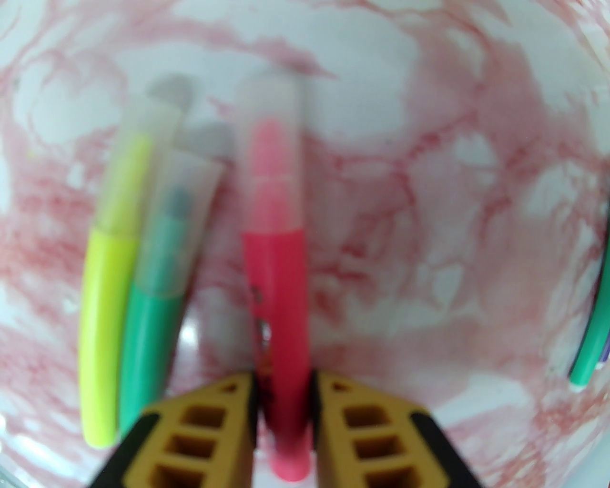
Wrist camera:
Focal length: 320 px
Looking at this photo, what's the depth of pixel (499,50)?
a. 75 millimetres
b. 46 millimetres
a.
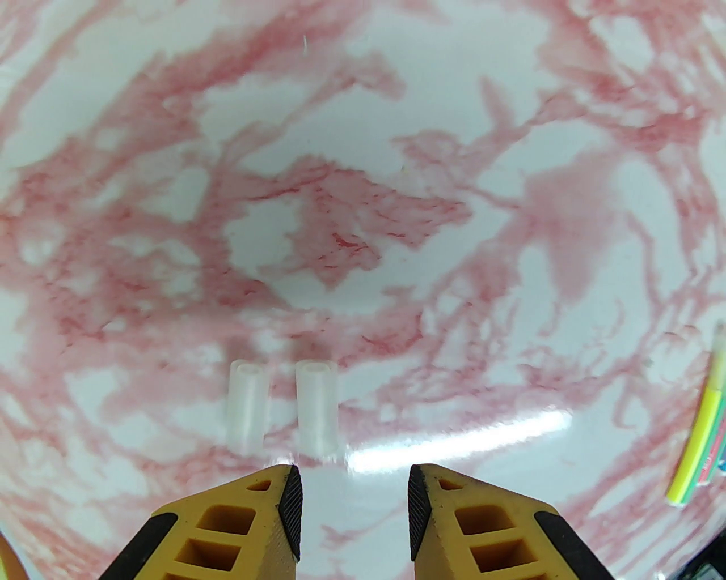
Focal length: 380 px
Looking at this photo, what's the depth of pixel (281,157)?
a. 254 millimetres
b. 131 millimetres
b.
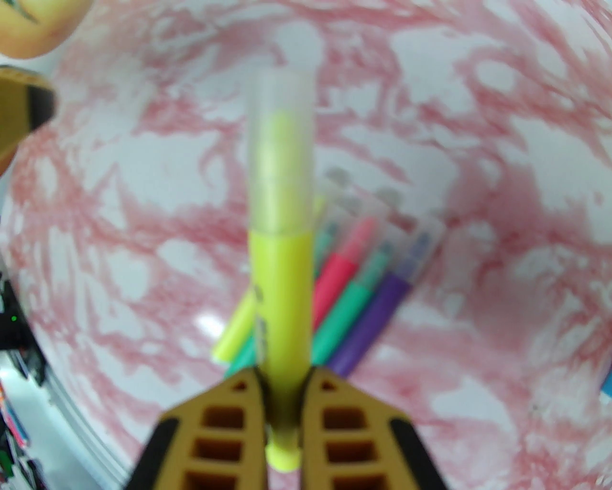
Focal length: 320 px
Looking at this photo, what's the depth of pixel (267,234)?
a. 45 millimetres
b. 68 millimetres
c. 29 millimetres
b.
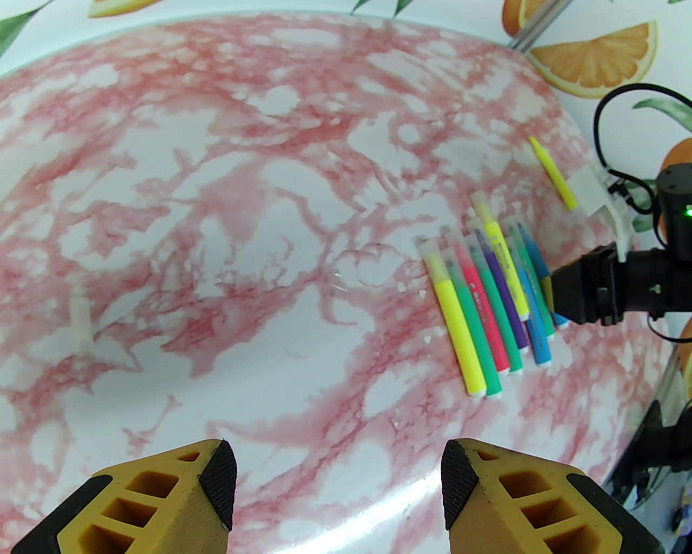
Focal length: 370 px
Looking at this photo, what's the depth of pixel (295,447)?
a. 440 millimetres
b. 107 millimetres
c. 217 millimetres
c.
